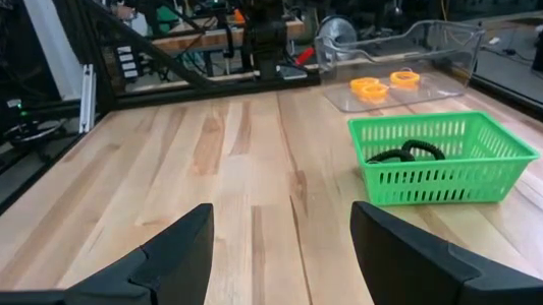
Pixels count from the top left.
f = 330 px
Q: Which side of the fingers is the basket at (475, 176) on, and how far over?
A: Right by 189 millimeters.
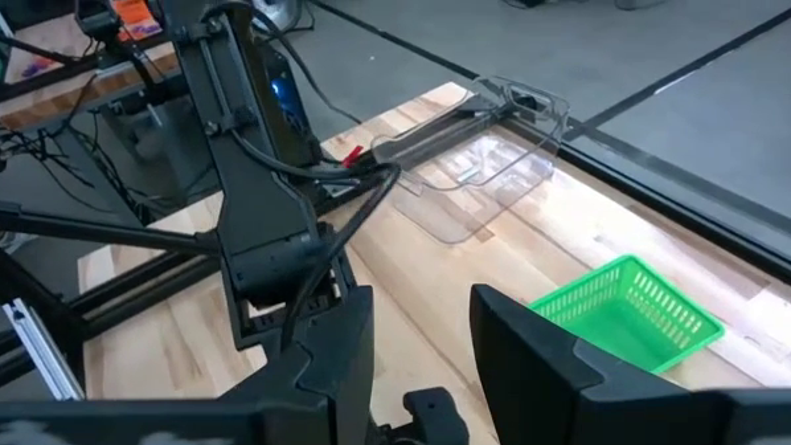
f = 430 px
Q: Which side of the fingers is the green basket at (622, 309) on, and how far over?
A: Right by 245 millimeters.
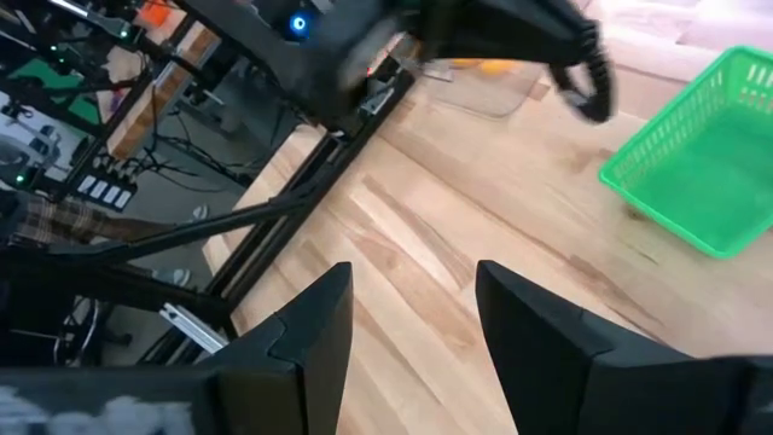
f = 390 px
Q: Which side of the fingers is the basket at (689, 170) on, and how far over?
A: Right by 262 millimeters.
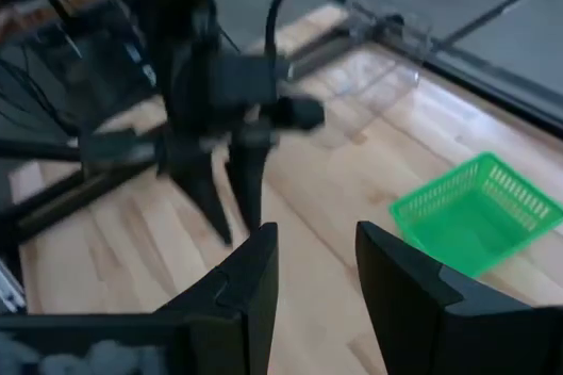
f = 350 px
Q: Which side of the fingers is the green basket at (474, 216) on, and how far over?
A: Right by 216 millimeters.
